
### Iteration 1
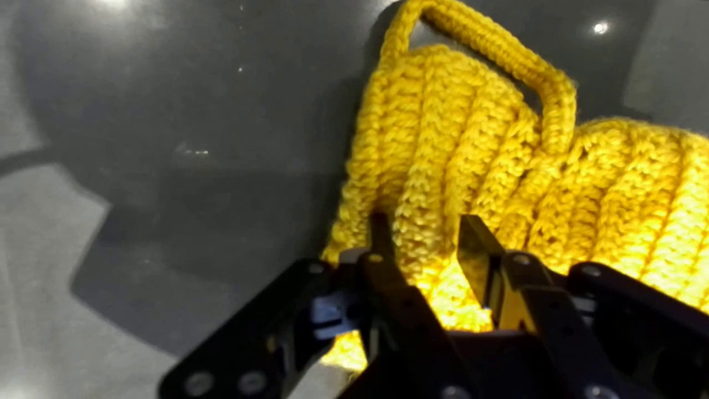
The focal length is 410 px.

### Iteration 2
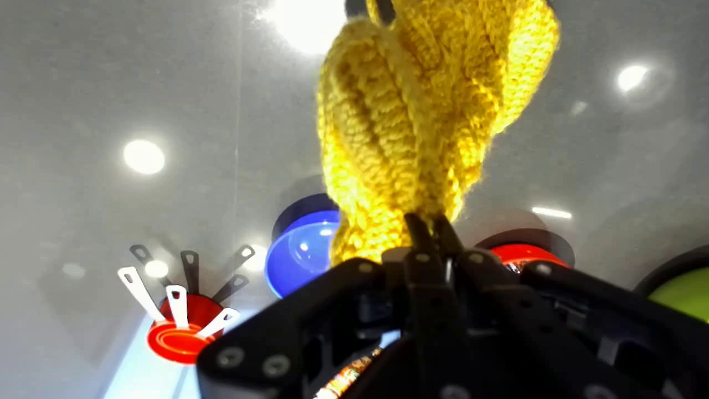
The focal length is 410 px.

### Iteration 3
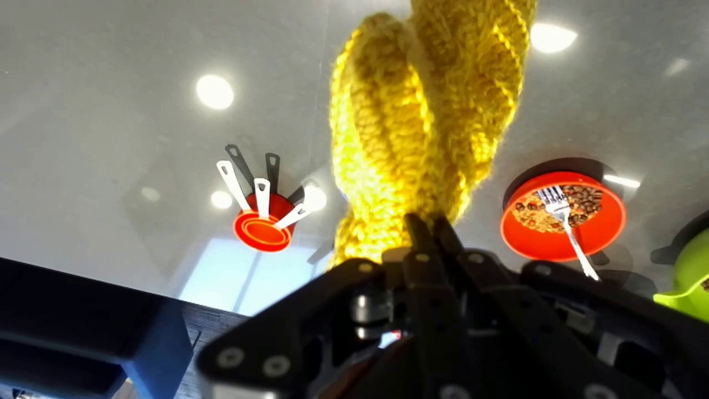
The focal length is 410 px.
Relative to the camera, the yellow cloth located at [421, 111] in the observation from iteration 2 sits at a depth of 6.5 inches.
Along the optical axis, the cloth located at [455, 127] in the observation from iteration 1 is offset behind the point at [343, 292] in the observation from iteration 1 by 2.0 inches.
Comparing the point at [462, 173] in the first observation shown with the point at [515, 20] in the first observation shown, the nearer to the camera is the point at [462, 173] in the first observation shown.
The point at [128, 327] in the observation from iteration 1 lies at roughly 6.6 inches from the camera.
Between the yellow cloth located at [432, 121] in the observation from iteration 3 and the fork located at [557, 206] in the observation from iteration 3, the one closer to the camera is the yellow cloth.
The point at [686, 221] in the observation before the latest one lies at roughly 18.0 inches from the camera.
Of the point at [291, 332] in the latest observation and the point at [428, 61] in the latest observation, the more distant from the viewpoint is the point at [428, 61] in the latest observation.
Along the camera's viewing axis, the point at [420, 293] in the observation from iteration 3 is 4.0 inches out.
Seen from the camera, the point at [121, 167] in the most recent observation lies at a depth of 24.0 inches.
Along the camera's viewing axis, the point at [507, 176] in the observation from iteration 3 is 20.6 inches out.
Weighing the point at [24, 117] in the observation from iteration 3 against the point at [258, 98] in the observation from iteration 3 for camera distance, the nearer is the point at [258, 98] in the observation from iteration 3.
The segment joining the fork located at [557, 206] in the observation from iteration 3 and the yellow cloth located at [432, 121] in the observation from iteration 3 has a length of 16.8 inches.
